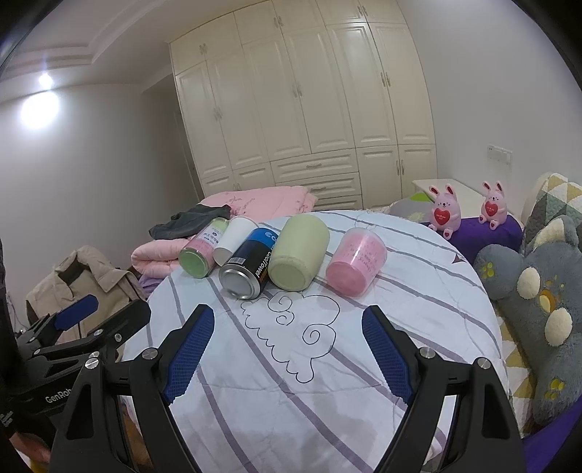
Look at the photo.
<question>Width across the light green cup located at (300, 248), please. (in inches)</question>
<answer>2.8in</answer>
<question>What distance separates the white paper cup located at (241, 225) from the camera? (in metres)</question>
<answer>0.416m</answer>
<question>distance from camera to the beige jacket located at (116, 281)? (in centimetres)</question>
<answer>69.6cm</answer>
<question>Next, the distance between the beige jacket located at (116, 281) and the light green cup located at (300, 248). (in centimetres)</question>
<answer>81.5cm</answer>
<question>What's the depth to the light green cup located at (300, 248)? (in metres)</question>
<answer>0.293m</answer>
